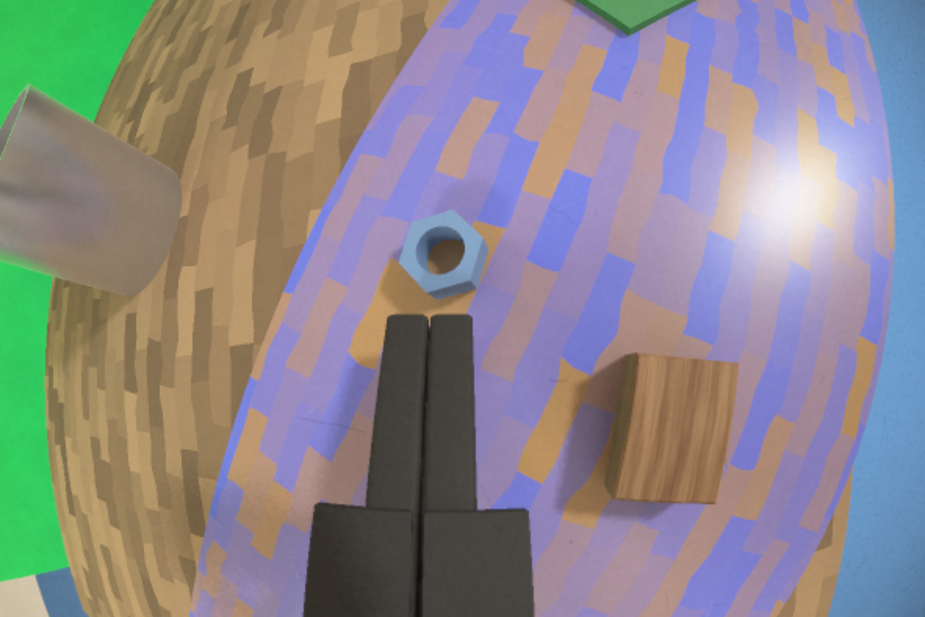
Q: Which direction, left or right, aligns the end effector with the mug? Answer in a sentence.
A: I'm going with left.
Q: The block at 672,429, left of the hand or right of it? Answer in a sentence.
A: For the block at 672,429, it's right.
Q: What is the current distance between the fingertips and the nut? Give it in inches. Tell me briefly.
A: Around 1.4 inches to the nut.
